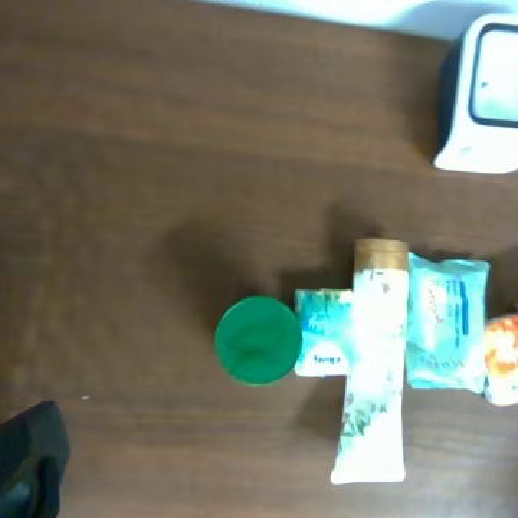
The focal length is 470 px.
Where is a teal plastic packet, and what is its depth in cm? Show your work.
Location: (445, 353)
Edge pixels: (445, 388), (449, 261)
Span in the image = sqrt((449 - 445)^2 + (388 - 261)^2) = 127 px
True span ≈ 11.5 cm
Depth = focal length * true span / span in the image = 470 * 11.5 / 127 = 42.6 cm
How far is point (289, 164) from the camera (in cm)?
45.6
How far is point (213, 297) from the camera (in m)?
0.431
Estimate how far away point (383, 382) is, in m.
0.396
